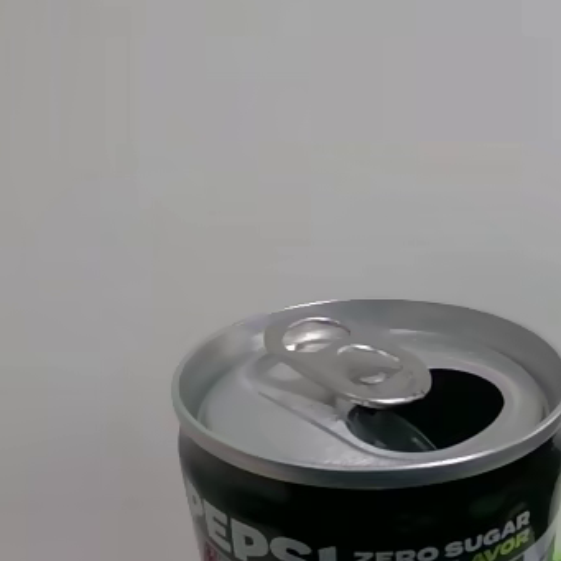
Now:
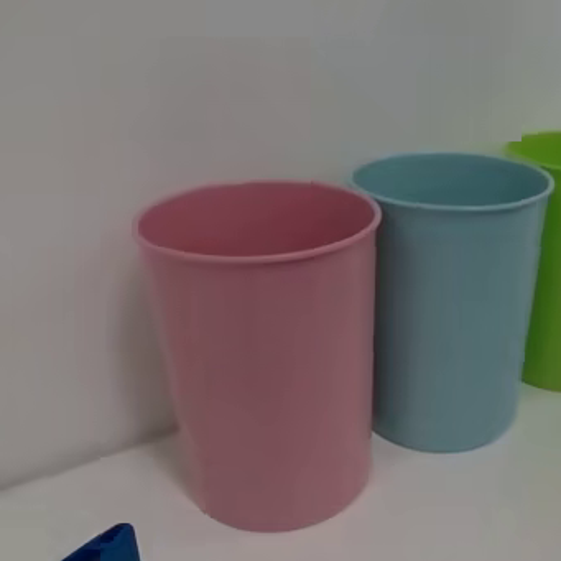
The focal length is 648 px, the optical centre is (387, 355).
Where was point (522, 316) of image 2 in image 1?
out of view
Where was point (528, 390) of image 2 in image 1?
out of view
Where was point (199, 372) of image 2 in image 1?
out of view
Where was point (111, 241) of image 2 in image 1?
out of view
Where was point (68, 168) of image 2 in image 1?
out of view
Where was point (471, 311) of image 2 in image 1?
out of view
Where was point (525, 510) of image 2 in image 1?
out of view
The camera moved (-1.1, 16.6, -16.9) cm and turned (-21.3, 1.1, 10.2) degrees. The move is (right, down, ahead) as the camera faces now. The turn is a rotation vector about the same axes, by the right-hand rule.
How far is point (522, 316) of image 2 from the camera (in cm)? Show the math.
In image 1: out of view, so can't triangulate
Estimated depth ≈ 53.2 cm
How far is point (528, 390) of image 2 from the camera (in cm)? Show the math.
In image 1: out of view, so can't triangulate
Estimated depth ≈ 64.8 cm
